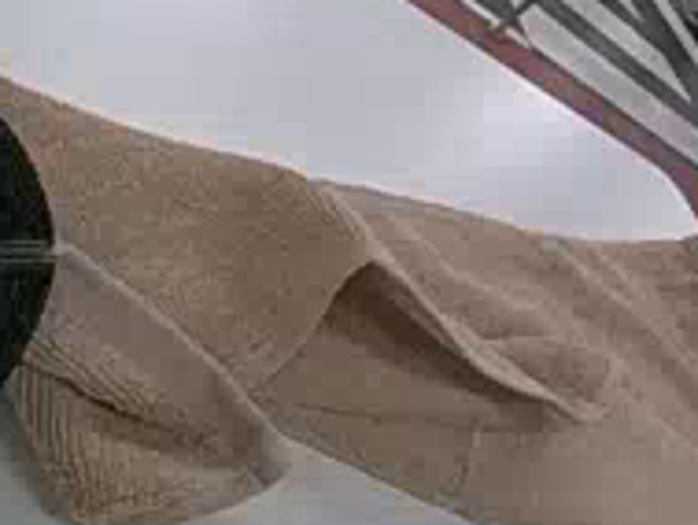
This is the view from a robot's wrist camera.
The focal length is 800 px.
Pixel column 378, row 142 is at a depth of 47.2 centimetres.
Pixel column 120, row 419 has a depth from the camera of 25.1 centimetres.
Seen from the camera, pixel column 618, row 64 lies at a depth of 479.0 centimetres.
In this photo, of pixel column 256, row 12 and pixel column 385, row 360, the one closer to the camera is pixel column 385, row 360.
